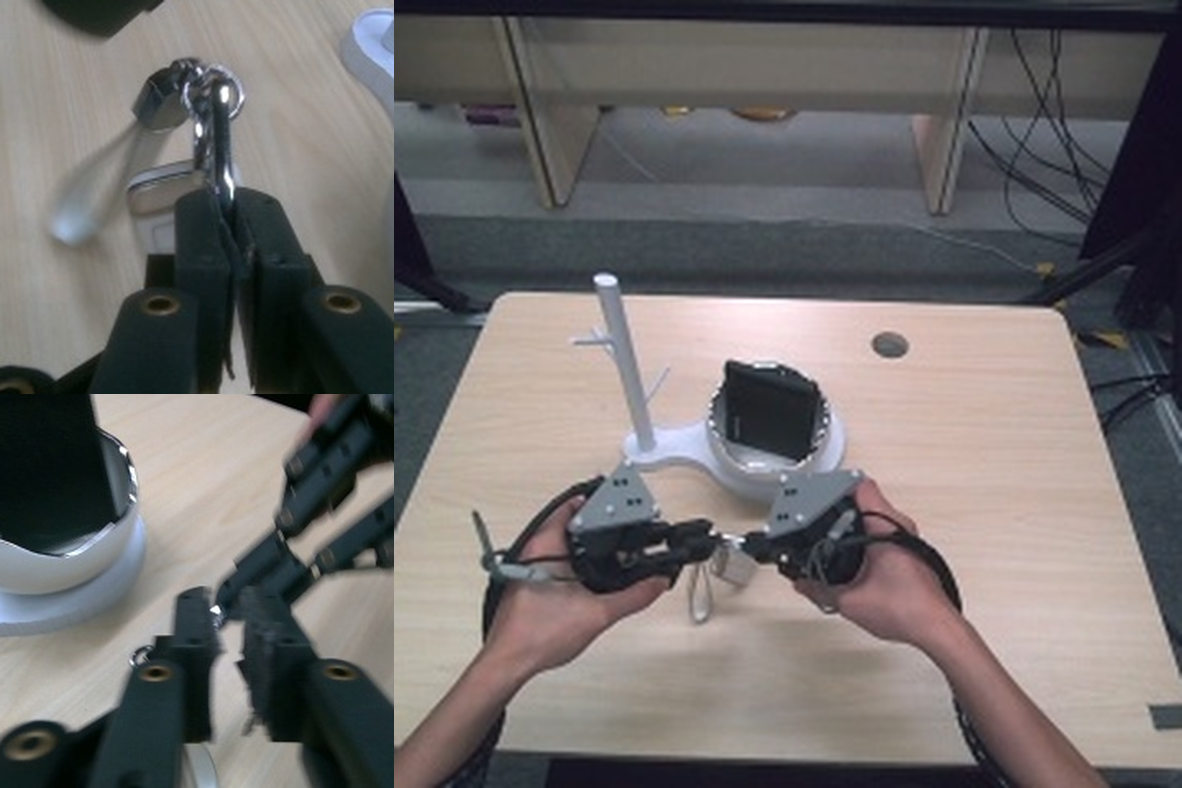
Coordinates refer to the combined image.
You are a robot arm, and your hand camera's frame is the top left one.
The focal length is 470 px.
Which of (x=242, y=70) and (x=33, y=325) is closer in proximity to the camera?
(x=33, y=325)

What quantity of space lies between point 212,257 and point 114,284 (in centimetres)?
11.4

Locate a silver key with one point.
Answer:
[166, 190]

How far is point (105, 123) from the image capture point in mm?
224

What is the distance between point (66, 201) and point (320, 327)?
15.2cm

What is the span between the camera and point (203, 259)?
3.09 inches

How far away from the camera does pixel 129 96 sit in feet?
0.77

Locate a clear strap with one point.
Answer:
(94, 190)

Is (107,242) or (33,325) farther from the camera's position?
(107,242)

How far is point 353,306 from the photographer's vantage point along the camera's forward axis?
72 millimetres

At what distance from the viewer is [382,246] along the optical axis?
0.709 feet

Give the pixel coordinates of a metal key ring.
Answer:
(214,98)

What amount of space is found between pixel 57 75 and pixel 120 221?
0.09 m

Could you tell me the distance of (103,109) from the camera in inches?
8.95

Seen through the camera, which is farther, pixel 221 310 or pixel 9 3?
pixel 9 3

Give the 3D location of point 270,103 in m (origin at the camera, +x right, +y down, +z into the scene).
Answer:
(0.039, -0.049, 0.250)

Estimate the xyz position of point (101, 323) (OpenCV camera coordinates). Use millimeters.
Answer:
(-36, 47, 176)

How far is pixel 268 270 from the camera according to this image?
7.7 cm

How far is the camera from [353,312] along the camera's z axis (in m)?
0.07
